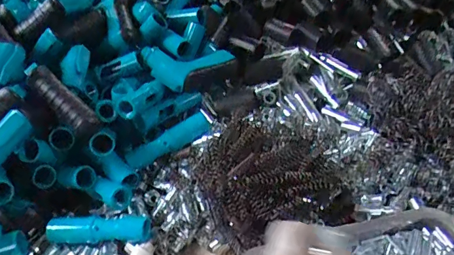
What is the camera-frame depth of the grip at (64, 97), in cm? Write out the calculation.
Edge pixels: (30, 71), (93, 132)
Actual size across the view ≈ 11.0 cm
Apparent size = √((93 − 30)² + (132 − 71)²) = 88 px
Focal length ≈ 410 px
Distance = focal length × actual size / apparent size = 410 × 11.0 / 88 = 51.2 cm
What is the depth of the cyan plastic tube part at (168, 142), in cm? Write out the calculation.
Edge pixels: (128, 164), (209, 118)
Actual size across the view ≈ 12.8 cm
Apparent size = √((209 − 128)² + (164 − 118)²) = 93 px
Distance = focal length × actual size / apparent size = 410 × 12.8 / 93 = 56.4 cm
